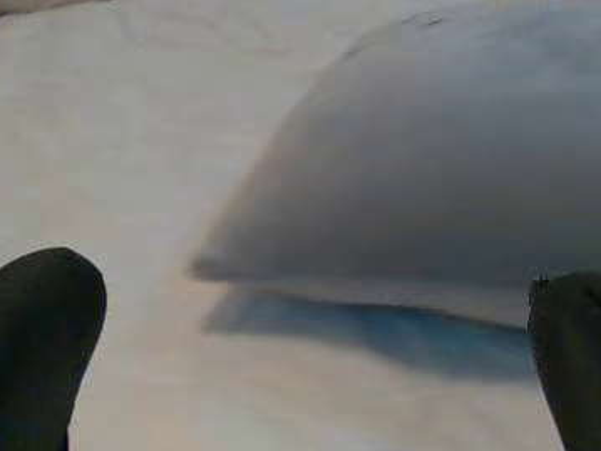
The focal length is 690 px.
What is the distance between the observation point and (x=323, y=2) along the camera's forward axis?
2.971 feet

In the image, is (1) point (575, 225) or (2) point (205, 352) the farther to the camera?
(2) point (205, 352)

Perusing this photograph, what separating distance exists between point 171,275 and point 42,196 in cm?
18.5

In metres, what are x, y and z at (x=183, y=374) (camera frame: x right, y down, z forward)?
(-0.065, 0.083, 0.375)

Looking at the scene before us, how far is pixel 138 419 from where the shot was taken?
35.1 centimetres

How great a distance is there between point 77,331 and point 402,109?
0.864 feet

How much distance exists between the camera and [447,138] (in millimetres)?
314

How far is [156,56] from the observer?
2.703ft

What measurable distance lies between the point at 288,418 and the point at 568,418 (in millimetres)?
264

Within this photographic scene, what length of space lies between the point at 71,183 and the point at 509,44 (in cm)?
39.1

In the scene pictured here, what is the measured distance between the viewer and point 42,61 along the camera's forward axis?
33.90 inches

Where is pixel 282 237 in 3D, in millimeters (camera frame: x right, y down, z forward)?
(-10, 6, 343)

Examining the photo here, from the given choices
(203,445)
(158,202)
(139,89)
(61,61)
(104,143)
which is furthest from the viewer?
(61,61)

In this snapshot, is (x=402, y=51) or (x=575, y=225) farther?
(x=402, y=51)

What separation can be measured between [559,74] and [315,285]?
5.86 inches

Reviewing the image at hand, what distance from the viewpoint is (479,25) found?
0.357 metres

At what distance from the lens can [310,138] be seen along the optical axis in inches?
13.95

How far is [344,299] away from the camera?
34.9cm

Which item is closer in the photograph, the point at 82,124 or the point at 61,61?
the point at 82,124

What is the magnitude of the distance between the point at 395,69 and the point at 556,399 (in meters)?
0.277

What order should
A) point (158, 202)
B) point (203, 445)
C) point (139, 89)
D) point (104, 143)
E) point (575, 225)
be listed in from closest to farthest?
1. point (575, 225)
2. point (203, 445)
3. point (158, 202)
4. point (104, 143)
5. point (139, 89)

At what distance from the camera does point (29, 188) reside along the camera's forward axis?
584 millimetres

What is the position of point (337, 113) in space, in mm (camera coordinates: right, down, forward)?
(18, -57, 354)
